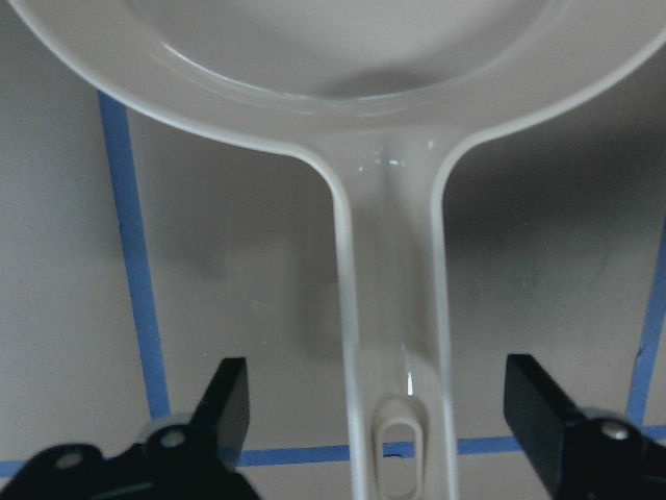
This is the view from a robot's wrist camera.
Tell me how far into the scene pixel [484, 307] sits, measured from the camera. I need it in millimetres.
Maybe 225 millimetres.

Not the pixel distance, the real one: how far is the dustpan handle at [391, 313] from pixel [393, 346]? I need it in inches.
Roughly 0.4 inches.

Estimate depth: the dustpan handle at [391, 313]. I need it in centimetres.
The dustpan handle at [391, 313] sits about 14.1 centimetres away.

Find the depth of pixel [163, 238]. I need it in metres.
Estimated at 0.206 metres.

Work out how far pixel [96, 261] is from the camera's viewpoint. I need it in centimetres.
Around 20.7 centimetres.

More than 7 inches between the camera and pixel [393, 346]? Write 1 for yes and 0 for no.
0

